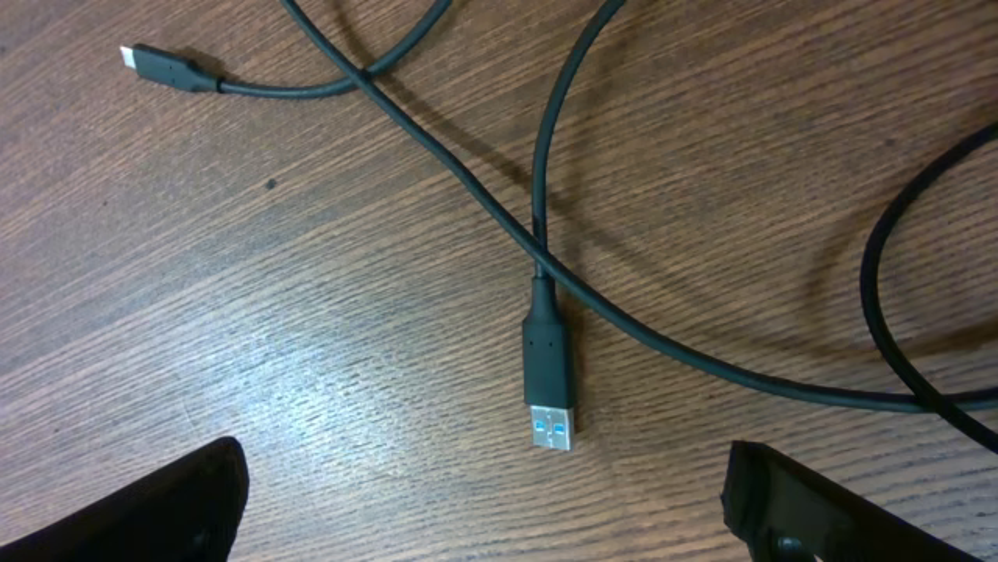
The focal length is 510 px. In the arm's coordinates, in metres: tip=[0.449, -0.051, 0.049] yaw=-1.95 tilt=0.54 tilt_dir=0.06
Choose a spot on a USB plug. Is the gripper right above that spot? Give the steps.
USB plug: pixel (549, 381)
Where the gripper would land: (538, 411)
Gap right in the picture ≈ 0.003 m
Gap up in the picture ≈ 0.009 m
Picture right, in the arm's axes = (cos(yaw), sin(yaw)) = (cos(-1.95), sin(-1.95)) = (-0.370, -0.929)
Picture up, in the arm's axes = (-sin(yaw), cos(yaw)) = (0.929, -0.370)
Move = gap right × picture right + gap up × picture up = 0.003 × (-0.370, -0.929) + 0.009 × (0.929, -0.370) = (0.007, -0.006) m
Target = tip + move = (0.449, -0.051) + (0.007, -0.006) = (0.456, -0.057) m
Distance to move = √(0.007² + (-0.006)²) = 0.009 m
Lined up (within 0.02 m)? 0.009 < 0.02, so yes
